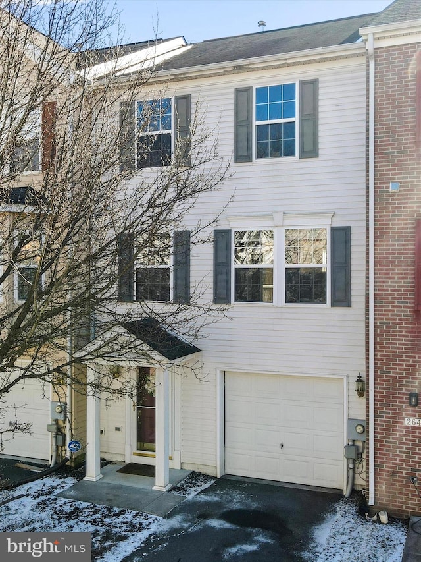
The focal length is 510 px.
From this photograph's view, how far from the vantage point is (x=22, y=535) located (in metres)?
7.80

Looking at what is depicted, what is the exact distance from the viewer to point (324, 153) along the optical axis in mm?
9727

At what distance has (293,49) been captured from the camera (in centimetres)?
1057

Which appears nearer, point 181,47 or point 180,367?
point 180,367

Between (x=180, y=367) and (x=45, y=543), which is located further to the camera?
(x=180, y=367)

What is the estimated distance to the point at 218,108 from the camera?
34.3 ft

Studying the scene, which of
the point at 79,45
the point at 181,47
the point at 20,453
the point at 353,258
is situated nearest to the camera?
the point at 79,45

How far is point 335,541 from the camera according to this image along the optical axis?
7.75m

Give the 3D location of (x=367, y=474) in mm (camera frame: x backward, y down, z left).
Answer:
(-8602, 3274, -2656)

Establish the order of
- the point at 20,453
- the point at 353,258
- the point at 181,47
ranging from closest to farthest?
the point at 353,258, the point at 20,453, the point at 181,47

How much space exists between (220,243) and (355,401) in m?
4.03

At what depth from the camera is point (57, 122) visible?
7.71 m

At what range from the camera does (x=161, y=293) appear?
10.9 metres

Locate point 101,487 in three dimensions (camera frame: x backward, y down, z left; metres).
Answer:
(-9.81, 3.99, 2.10)

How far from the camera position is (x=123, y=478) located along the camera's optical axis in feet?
33.7

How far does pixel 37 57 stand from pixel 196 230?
4157mm

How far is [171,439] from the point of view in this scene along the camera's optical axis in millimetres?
10828

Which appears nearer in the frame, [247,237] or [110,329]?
[110,329]

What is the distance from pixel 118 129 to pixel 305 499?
7.27 m

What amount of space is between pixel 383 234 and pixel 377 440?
3468 millimetres

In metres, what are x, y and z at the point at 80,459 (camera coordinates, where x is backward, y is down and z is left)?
(-11.24, 3.94, 2.87)

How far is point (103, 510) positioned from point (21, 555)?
6.51 feet

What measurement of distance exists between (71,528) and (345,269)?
21.2 ft
